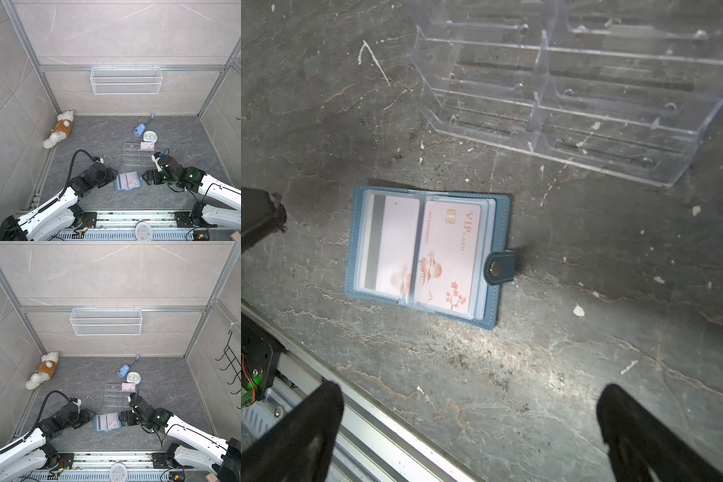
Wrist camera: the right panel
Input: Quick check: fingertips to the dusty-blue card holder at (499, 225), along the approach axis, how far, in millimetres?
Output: 139 millimetres.
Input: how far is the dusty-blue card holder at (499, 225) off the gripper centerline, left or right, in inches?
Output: My estimate is 1.0 inches to the right.
